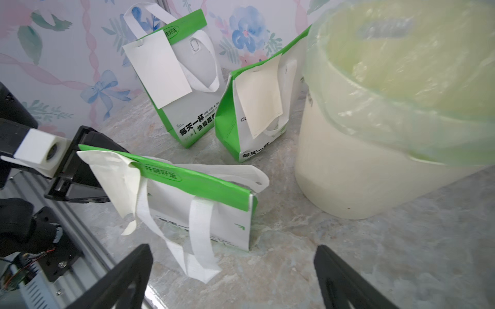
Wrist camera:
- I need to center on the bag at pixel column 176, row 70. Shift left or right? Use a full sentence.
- With respect to the fingers, the bag at pixel column 176, row 70 is located on the left.
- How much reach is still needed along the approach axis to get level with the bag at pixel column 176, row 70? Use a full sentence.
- The forward distance from the fingertips along the gripper's pointing direction to the bag at pixel column 176, row 70 is 37cm.
